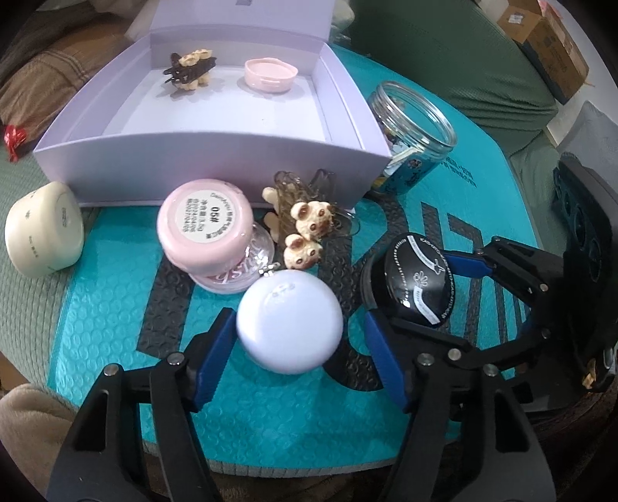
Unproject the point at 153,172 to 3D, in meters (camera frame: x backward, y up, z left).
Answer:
(-0.110, 0.045, 0.085)

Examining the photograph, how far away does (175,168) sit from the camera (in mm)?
114

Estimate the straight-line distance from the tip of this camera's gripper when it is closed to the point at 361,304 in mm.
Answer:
46

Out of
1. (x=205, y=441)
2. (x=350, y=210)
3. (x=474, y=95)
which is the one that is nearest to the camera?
(x=205, y=441)

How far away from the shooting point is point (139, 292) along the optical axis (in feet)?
0.379

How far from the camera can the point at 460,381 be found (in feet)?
0.201

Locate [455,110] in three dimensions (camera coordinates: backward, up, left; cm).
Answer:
(-44.3, 37.1, -40.0)

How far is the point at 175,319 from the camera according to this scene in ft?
0.385

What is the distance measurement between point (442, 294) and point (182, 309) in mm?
154

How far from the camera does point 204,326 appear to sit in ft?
0.398

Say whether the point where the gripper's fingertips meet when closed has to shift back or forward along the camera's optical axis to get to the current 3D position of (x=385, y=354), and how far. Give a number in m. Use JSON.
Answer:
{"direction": "back", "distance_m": 0.046}

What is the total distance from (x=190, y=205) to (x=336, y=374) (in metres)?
0.128

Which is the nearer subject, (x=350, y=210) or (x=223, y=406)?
(x=223, y=406)

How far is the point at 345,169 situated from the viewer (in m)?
0.138

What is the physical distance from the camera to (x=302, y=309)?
0.377 feet

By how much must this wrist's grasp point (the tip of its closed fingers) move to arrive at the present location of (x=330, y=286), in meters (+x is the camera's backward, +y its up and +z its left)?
(-0.022, 0.012, -0.018)

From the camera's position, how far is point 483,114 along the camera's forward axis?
0.430m

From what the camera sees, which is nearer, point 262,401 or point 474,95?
point 262,401

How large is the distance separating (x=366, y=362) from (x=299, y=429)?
6.2cm

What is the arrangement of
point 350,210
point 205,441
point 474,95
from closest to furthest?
point 205,441 → point 350,210 → point 474,95

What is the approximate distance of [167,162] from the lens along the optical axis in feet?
0.355

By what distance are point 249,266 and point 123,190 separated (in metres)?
0.095

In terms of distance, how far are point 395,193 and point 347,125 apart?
0.078m

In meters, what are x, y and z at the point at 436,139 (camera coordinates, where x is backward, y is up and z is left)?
(-0.143, 0.083, -0.100)

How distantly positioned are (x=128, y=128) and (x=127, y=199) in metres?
0.093

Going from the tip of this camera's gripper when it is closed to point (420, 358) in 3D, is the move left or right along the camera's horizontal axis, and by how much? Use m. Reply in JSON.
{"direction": "right", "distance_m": 0.043}

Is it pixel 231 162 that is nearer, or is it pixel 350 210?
pixel 231 162
